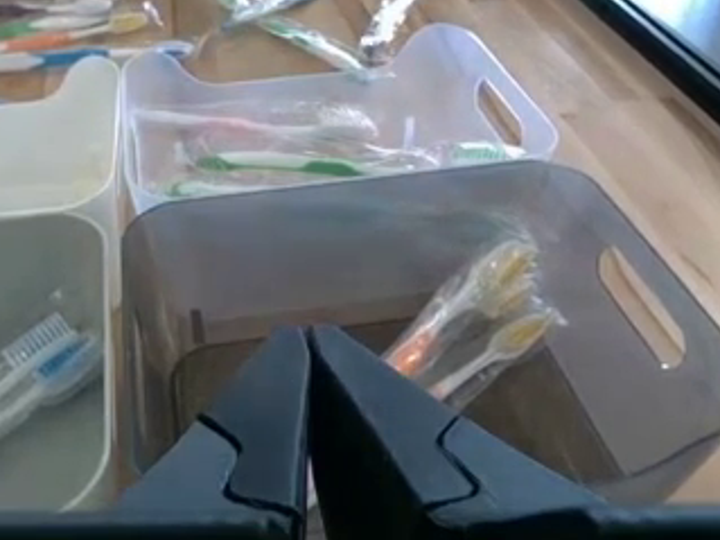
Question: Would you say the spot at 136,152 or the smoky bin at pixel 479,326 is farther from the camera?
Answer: The spot at 136,152

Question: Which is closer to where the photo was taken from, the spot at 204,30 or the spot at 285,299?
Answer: The spot at 285,299

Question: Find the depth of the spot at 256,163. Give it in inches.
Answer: 17.4 inches

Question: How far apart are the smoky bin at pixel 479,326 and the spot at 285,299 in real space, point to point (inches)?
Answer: 3.4 inches

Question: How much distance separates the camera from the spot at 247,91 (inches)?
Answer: 19.1 inches

